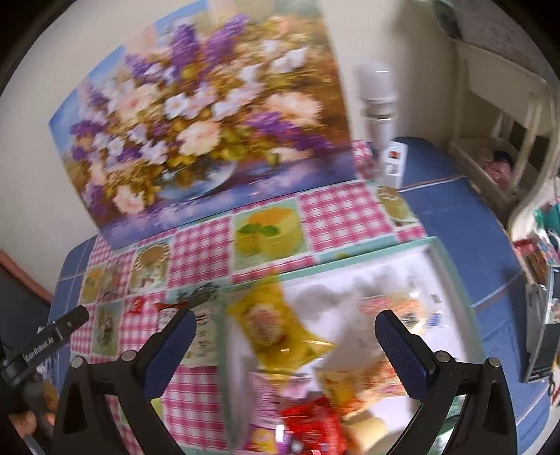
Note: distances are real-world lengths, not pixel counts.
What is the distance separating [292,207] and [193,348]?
0.868 ft

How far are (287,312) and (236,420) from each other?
15.0 centimetres

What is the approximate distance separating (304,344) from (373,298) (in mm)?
82

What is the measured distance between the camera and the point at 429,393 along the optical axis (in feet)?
0.146

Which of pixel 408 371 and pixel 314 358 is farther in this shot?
pixel 314 358

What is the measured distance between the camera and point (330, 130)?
30.3cm

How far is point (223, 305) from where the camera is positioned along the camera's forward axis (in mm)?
262

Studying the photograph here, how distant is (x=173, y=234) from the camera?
1.291 feet

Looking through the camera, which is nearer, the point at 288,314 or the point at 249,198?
the point at 288,314

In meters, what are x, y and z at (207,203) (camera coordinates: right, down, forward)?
(-0.141, -0.080, 0.375)

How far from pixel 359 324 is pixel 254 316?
12.3cm

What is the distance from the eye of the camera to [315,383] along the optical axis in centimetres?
20.0

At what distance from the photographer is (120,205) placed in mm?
355

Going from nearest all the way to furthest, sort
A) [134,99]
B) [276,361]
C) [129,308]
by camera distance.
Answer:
[276,361], [134,99], [129,308]

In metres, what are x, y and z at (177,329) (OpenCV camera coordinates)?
(-0.048, 0.038, 0.084)

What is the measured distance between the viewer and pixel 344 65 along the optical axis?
0.297 metres

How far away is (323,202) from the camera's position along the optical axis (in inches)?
13.63

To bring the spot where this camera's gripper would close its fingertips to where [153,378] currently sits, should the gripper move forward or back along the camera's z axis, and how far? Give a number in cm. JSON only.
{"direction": "back", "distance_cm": 7.1}

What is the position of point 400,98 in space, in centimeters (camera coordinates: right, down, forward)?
(25.9, -32.9, 34.0)

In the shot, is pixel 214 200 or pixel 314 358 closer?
pixel 314 358

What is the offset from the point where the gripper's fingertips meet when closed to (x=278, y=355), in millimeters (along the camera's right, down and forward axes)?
(-6, 57, 40)

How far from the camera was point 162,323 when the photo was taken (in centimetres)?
25.9

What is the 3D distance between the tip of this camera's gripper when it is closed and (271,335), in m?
0.063

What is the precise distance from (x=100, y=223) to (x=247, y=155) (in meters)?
0.397

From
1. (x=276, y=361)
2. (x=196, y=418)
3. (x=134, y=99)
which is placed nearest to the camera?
(x=276, y=361)

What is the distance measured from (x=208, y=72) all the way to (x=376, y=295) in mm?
393

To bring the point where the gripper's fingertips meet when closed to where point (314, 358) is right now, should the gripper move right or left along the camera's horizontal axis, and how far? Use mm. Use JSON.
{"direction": "right", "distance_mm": 26}
